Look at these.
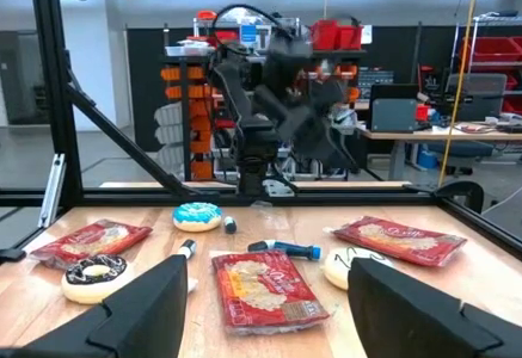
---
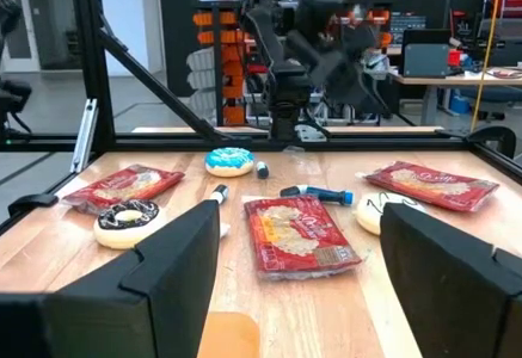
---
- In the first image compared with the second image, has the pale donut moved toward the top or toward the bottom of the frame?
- Toward the bottom.
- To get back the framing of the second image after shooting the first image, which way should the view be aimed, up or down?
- Down.
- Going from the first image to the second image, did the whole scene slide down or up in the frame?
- Up.
